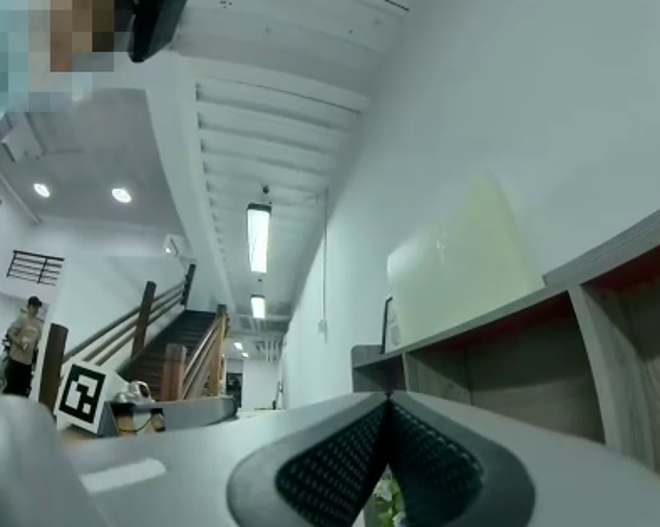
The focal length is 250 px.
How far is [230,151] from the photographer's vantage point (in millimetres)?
2019

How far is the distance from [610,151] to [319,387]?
1.905m

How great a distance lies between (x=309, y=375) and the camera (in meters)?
2.156

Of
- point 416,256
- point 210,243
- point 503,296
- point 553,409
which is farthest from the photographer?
point 210,243

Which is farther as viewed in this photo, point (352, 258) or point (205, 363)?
point (205, 363)

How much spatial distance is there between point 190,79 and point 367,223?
4.893 ft

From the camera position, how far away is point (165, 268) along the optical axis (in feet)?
17.703

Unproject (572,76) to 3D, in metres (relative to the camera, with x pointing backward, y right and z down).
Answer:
(-0.227, 0.359, -0.310)

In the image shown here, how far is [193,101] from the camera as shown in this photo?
60.91 inches

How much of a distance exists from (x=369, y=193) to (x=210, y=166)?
168.9 cm

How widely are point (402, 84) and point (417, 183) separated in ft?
1.900

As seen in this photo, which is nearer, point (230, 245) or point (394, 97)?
point (394, 97)

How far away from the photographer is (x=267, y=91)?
1.539 meters

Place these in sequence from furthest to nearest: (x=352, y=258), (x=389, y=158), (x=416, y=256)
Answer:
(x=352, y=258) > (x=389, y=158) > (x=416, y=256)

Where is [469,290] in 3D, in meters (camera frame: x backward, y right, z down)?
(-0.428, 0.263, 0.052)

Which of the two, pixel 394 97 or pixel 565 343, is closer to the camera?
pixel 565 343

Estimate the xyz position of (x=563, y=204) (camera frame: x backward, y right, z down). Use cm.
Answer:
(-25.8, 32.6, -8.9)

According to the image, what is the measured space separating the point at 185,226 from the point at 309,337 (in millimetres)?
1665

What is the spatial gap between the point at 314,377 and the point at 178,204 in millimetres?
1907

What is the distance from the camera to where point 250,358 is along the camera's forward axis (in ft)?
16.926

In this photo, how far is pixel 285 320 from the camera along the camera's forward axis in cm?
484.1

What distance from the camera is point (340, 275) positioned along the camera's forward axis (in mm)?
1438

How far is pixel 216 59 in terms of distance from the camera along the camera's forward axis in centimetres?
117.0
